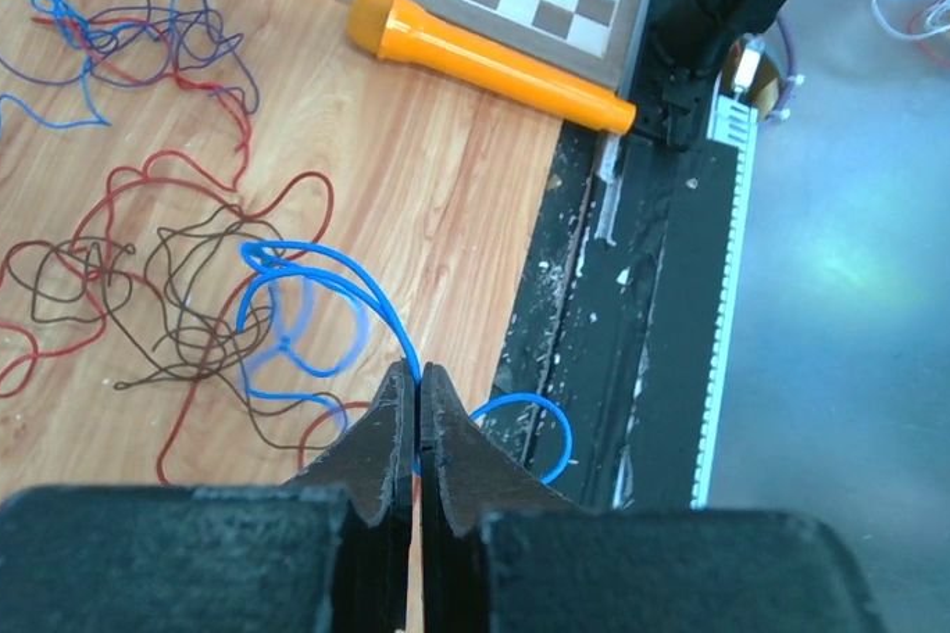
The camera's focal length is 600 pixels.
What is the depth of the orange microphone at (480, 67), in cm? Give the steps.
Real span ≈ 23.0 cm
Endpoints: (351, 7), (620, 134)
Span in the image = √((620 − 351)² + (134 − 7)²) = 297 px
Depth = focal length × real span ÷ span in the image = 600 × 23.0 ÷ 297 = 46.5 cm
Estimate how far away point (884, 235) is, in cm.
51.2
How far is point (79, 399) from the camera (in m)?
0.365
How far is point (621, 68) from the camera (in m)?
0.487
